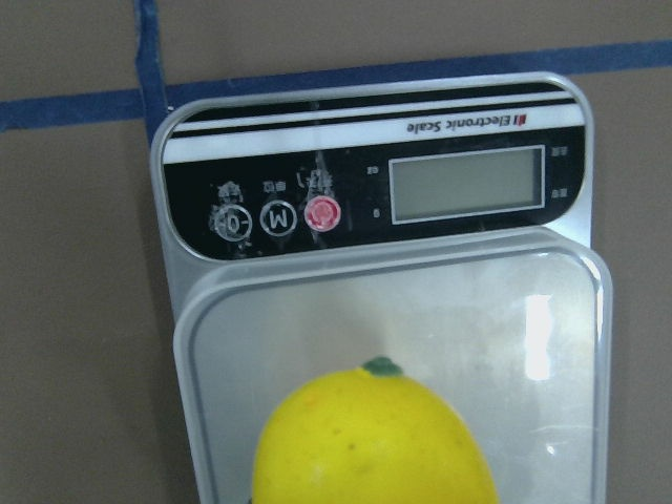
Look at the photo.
How distant is the surface at (328, 48) from the surface at (18, 59)?
A. 0.16m
B. 0.11m

B.

Of the surface at (18, 59) and the surface at (121, 474), is the latter farther from the camera?
A. No
B. Yes

B.

Would you say the surface at (182, 23) is behind the surface at (670, 74), depth-wise, from the camera's view?
A. No
B. Yes

A.

